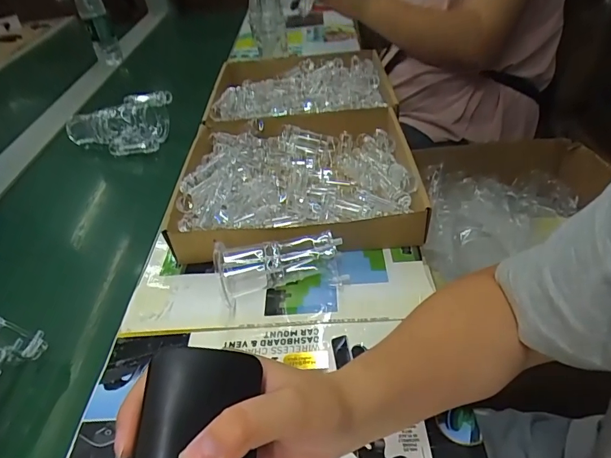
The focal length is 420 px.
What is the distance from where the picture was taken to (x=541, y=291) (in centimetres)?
31.8

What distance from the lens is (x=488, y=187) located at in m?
0.838

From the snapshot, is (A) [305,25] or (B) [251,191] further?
(A) [305,25]

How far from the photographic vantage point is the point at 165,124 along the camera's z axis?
806 mm

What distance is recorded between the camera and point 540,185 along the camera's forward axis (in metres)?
0.816

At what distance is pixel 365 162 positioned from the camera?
61.1 centimetres

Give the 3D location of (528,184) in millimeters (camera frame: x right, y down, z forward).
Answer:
(438, -87, 833)

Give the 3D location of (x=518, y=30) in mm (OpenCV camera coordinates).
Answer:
(366, -341, 730)

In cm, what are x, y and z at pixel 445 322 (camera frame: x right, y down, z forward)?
(10.7, 7.1, 32.4)

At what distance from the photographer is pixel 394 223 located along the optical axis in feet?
1.566

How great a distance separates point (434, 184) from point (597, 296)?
56.2 cm

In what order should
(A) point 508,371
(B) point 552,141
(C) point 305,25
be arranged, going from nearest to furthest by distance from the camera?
(A) point 508,371 → (B) point 552,141 → (C) point 305,25

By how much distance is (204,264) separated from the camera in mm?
512

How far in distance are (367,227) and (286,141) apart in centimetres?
24.6

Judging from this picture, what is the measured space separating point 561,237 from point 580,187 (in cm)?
56.0

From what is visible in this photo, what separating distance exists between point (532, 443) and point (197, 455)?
41.2 centimetres

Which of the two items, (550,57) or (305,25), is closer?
(550,57)

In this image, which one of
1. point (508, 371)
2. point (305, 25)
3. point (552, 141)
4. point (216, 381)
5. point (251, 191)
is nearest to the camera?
point (216, 381)

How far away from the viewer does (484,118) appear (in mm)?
883

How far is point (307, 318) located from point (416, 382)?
159mm

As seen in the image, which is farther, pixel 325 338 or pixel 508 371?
pixel 325 338

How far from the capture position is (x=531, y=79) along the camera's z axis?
87.4 cm

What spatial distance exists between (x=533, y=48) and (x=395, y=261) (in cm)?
60.1
